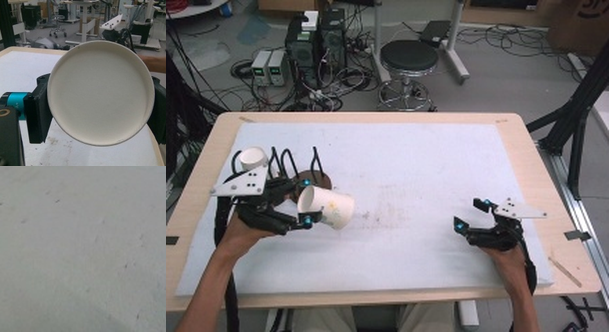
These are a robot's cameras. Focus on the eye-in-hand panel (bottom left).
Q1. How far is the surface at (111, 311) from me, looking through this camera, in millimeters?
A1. 146 mm or so.

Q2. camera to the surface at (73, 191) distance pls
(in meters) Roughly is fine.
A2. Depth: 0.23 m.

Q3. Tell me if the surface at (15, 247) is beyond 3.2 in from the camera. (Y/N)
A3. Y.

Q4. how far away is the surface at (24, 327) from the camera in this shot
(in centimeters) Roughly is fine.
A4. Depth: 14 cm.

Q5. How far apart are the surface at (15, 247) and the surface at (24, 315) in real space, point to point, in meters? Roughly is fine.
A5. About 0.05 m, straight-line.

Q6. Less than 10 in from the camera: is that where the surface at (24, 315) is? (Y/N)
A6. Y.

